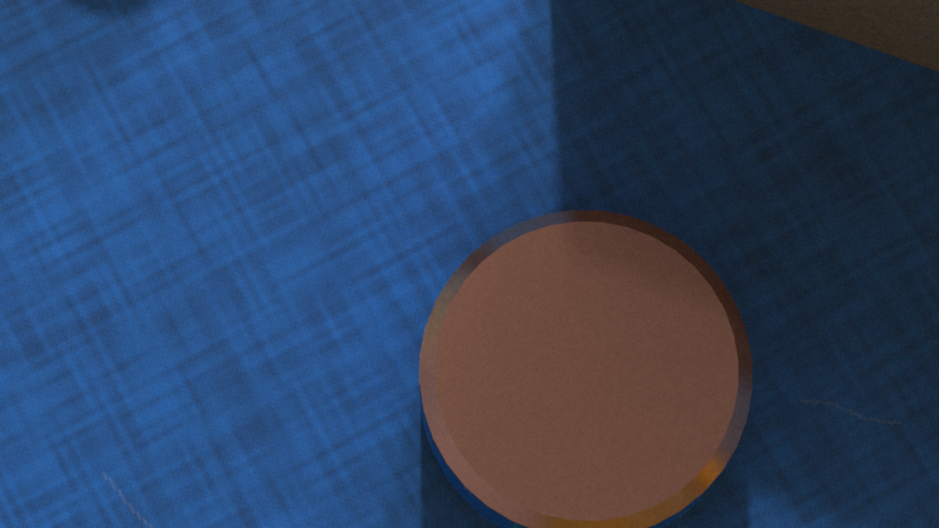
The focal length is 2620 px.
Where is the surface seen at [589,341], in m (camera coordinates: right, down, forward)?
(0.030, 0.020, 0.665)

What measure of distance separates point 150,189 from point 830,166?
18.4 cm

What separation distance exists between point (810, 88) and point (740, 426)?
10.6 centimetres

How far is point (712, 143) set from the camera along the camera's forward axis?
2.339 ft

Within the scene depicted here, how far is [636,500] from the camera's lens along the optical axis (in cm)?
65.7

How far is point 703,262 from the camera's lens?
67.3cm

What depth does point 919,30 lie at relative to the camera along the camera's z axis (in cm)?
69.3

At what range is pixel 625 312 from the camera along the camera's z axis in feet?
2.188

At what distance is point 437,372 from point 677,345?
61mm

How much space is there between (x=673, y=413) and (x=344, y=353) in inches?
3.70

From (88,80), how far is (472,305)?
130 mm

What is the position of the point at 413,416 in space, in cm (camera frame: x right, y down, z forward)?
(-1.5, 4.1, 69.6)

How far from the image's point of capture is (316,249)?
70.6cm

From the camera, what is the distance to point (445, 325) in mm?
666

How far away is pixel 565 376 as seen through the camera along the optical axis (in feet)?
2.176

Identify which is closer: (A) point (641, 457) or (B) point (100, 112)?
(A) point (641, 457)

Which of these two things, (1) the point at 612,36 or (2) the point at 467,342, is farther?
(1) the point at 612,36

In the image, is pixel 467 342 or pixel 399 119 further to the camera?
pixel 399 119

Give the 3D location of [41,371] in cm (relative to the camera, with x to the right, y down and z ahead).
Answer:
(-11.4, 2.9, 69.8)

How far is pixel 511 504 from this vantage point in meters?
0.657
